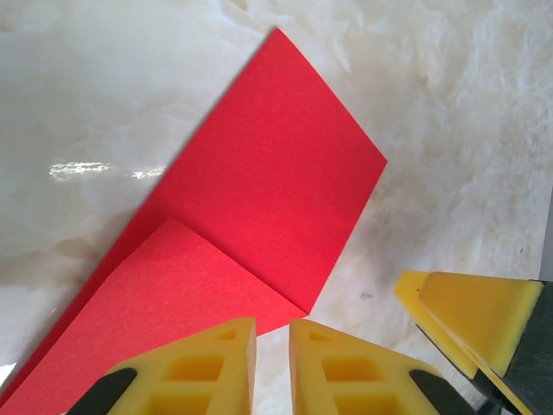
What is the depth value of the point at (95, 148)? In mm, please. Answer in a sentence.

Its depth is about 118 mm.

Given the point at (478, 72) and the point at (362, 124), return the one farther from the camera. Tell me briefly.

The point at (478, 72).

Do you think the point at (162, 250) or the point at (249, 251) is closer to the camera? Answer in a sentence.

It looks like the point at (162, 250) is nearer.

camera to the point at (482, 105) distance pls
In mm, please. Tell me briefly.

Around 302 mm.

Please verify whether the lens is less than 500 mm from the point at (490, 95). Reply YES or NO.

YES

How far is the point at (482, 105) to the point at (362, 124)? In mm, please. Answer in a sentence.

I'd say 174 mm.

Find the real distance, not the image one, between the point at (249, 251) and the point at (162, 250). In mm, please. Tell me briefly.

Close to 43 mm.

